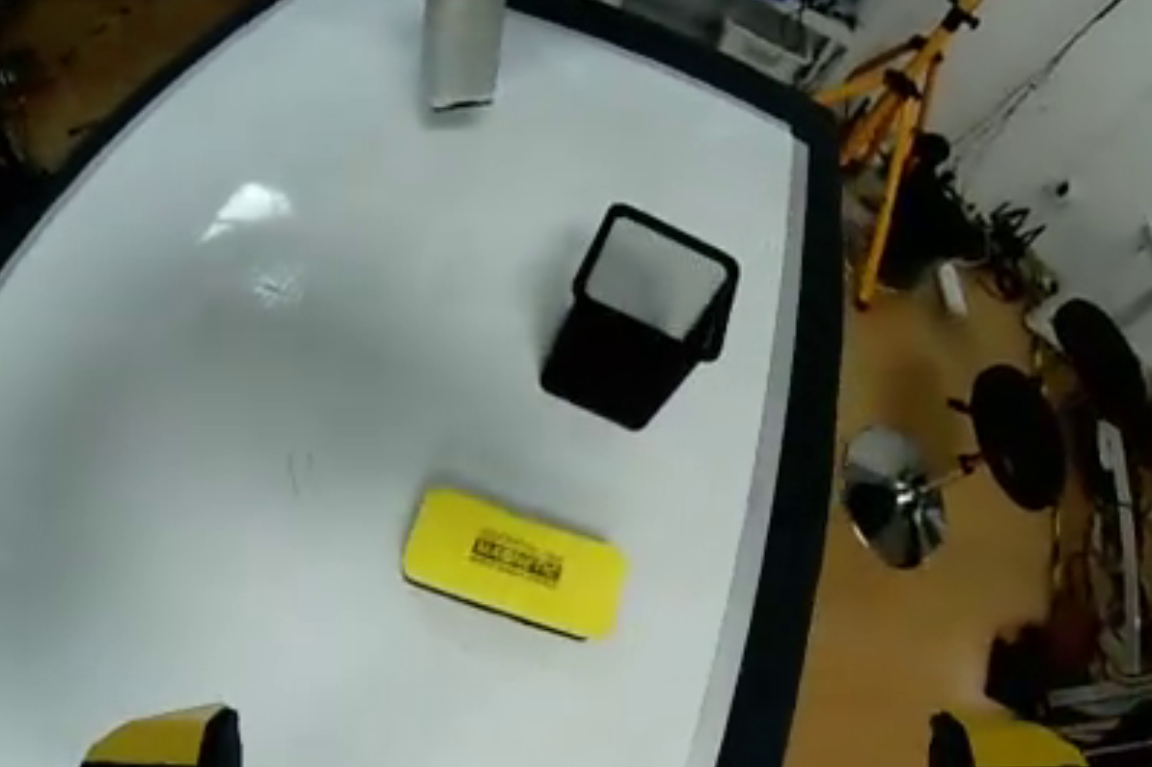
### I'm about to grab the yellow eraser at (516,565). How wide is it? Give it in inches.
2.0 in, roughly.

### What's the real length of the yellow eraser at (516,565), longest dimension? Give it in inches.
Looks like 4.4 in.

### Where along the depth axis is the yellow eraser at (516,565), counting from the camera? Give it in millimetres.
299 mm, roughly.

